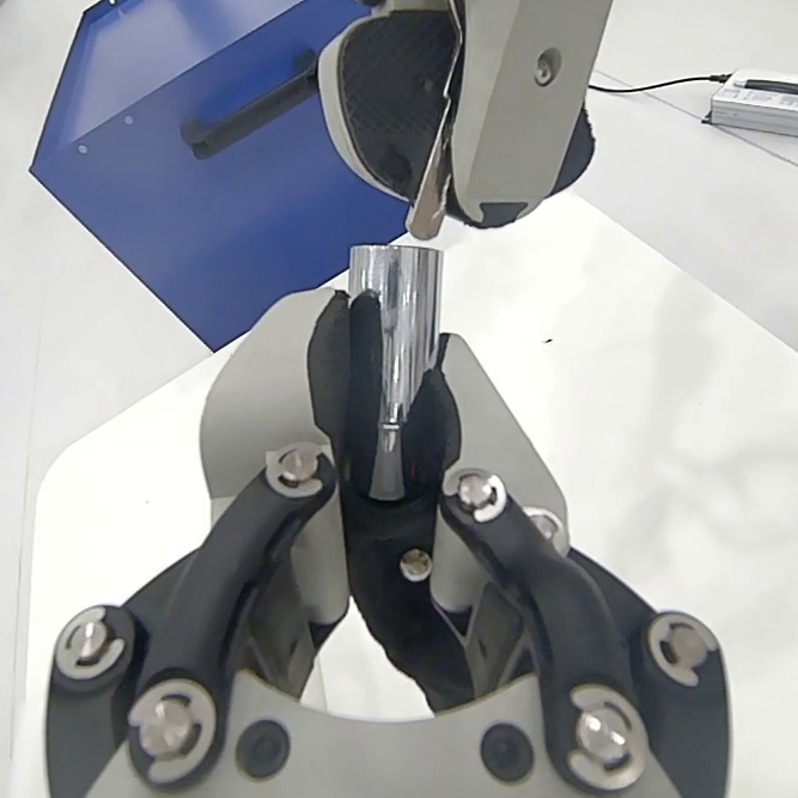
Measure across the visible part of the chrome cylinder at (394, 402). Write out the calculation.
Real span ≈ 4.9 cm
Opposite edges: (394, 244), (394, 499)
Span in the image = 499 - 244 = 255 px
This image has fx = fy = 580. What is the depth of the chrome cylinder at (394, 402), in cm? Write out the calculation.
Distance from the camera = focal length · real span / span in the image = 580 · 4.9 / 255 = 11.1 cm
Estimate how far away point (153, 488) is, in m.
0.505
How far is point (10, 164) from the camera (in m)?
3.441
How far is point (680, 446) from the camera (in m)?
0.348
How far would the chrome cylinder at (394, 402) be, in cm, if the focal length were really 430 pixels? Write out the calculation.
Distance from the camera = focal length · real span / span in the image = 430 · 4.9 / 255 = 8.3 cm
